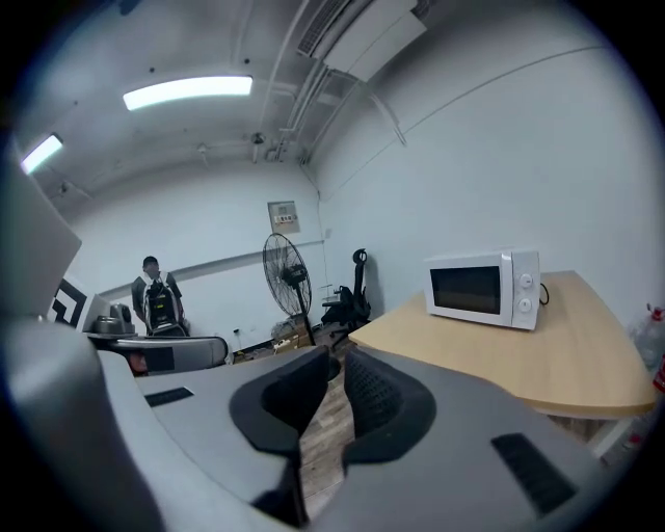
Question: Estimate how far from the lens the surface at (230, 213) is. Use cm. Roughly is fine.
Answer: 210 cm.

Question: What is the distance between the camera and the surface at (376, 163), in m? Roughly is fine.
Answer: 1.62 m.

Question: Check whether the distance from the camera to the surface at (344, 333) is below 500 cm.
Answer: Yes.

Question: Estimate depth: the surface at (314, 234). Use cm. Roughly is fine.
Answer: 278 cm.

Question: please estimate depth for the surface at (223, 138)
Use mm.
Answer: 1632 mm.

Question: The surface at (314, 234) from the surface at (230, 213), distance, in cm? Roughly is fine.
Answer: 143 cm.

